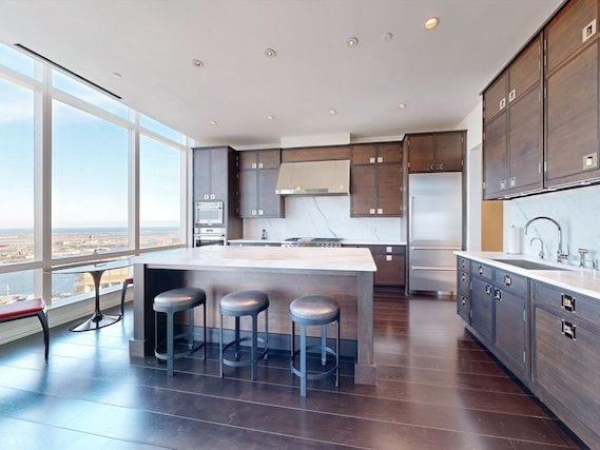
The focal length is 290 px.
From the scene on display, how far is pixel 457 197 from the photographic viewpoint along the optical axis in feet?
15.2

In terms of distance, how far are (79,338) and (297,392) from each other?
247 cm

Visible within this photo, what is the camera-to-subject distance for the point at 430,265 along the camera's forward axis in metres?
4.70

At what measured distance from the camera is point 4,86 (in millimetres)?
2880

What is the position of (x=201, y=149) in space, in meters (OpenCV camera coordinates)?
(-1.90, -1.46, 5.48)

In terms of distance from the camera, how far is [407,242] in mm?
4879

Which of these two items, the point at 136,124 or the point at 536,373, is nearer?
the point at 536,373

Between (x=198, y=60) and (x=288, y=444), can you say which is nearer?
(x=288, y=444)

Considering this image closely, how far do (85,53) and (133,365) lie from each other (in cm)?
297

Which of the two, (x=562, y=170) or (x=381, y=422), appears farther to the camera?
(x=562, y=170)

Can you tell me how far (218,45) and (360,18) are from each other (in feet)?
4.19

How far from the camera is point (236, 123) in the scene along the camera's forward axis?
4674 mm

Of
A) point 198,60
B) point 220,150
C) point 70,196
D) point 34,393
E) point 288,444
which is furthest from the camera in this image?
point 220,150

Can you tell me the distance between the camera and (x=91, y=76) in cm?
311

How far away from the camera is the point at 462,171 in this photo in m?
4.63

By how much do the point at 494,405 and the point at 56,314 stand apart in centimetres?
442

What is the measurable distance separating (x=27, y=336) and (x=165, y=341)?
5.25 feet

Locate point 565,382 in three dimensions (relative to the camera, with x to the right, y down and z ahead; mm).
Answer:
(1632, 968, 1865)

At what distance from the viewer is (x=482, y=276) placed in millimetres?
2939

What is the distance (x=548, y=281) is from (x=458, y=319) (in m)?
1.93

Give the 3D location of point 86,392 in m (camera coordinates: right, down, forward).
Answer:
(-1.61, 1.26, 2.11)

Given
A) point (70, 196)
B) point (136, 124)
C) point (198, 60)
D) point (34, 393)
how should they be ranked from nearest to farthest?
point (34, 393), point (198, 60), point (70, 196), point (136, 124)

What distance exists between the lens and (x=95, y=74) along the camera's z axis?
3.07 metres
